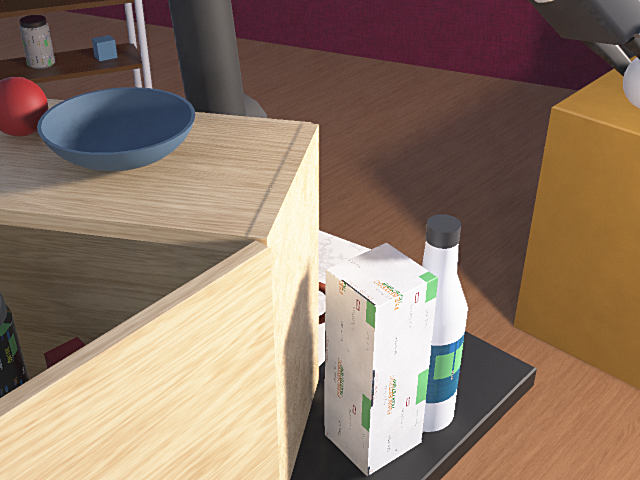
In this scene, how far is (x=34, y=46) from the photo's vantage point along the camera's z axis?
7.156 feet

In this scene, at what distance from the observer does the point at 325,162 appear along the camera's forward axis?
296.1 cm

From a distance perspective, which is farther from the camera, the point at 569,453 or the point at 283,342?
the point at 569,453

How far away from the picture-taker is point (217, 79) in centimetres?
93.2

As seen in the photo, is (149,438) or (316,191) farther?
(316,191)

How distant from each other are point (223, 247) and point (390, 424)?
11.07 inches

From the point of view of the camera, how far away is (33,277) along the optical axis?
0.89m

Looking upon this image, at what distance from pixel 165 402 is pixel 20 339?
0.46 m

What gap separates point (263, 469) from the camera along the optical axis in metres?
0.67

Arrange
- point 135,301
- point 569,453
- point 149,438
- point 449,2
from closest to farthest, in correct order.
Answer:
point 149,438 → point 135,301 → point 569,453 → point 449,2

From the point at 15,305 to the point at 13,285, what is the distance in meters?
0.03

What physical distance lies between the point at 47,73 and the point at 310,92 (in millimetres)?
1465

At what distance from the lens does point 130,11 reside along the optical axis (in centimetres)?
233.3

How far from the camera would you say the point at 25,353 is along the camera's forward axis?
902 millimetres

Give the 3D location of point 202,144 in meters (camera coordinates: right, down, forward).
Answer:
(-0.098, -0.080, 0.685)

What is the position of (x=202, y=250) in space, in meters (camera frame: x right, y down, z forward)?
(-0.118, 0.011, 0.819)

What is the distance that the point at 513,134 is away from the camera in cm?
315.1
